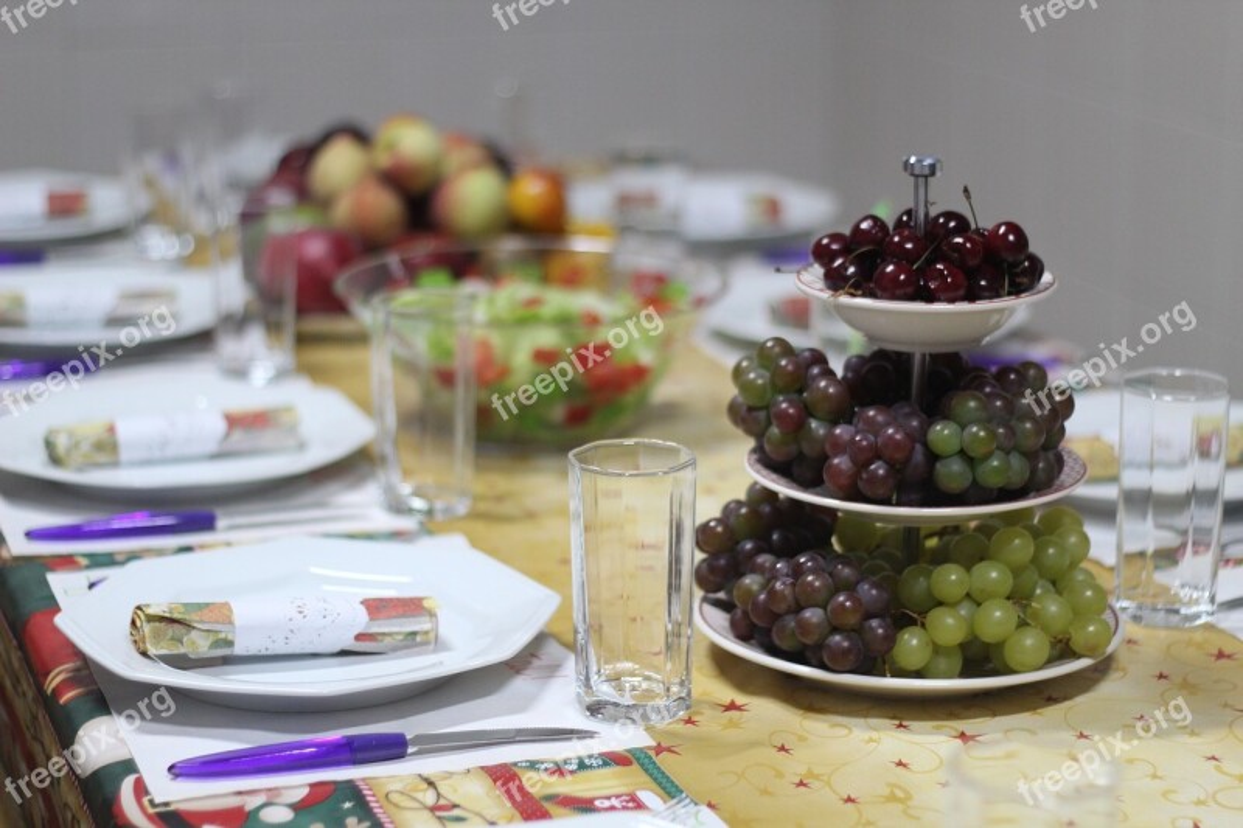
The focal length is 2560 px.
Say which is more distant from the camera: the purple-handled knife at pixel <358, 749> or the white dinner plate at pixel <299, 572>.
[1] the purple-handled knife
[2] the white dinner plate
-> 2
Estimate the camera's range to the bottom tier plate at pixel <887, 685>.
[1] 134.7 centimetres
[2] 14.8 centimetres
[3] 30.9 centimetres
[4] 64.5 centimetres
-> 1
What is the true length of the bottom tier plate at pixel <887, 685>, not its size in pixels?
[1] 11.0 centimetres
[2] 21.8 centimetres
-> 2
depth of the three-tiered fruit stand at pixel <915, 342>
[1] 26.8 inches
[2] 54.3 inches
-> 2
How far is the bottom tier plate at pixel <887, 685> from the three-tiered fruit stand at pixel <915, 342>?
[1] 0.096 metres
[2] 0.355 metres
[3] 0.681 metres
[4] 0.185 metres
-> 4
